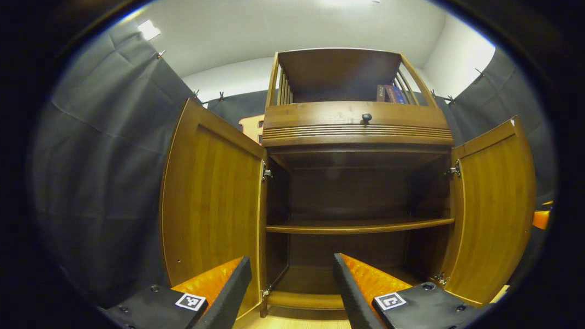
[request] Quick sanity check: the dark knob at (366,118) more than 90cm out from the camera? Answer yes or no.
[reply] no
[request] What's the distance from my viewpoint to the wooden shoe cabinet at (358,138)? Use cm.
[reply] Roughly 43.5cm from the viewpoint.
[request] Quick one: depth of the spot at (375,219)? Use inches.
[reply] The camera is 24.8in from the spot at (375,219).
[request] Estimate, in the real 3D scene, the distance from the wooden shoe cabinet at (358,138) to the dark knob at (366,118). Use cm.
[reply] It's about 7.1cm.
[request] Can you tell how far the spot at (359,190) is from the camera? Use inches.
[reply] Around 28.6in.
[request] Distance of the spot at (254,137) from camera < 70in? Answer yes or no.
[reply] yes
